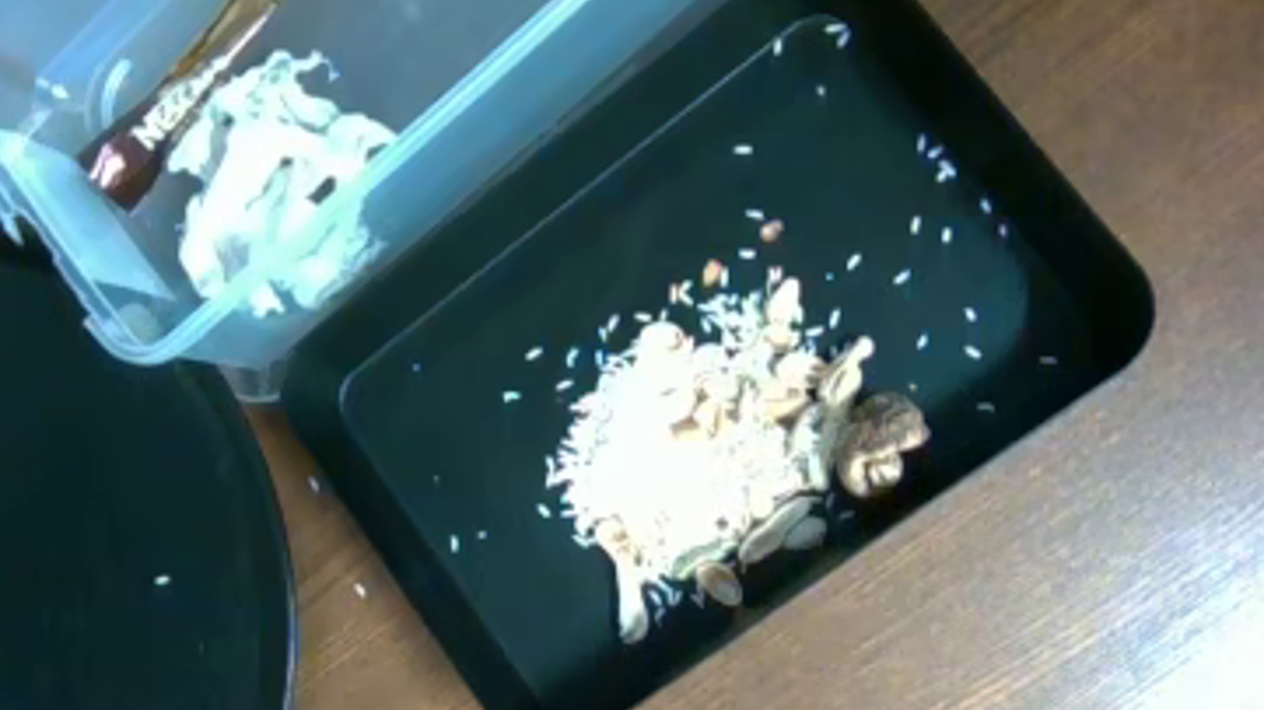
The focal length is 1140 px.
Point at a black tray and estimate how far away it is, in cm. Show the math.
Position in the image: (782, 120)
Edge pixels: (388, 555), (1014, 119)
Apparent size = sqrt((1014 - 388)^2 + (555 - 119)^2) = 763 px
Actual size ≈ 27.6 cm
Distance from the camera = focal length * actual size / apparent size = 1140 * 27.6 / 763 = 41.2 cm
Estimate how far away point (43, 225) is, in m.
0.40
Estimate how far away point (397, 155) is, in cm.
37.1
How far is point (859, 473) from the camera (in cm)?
40.5
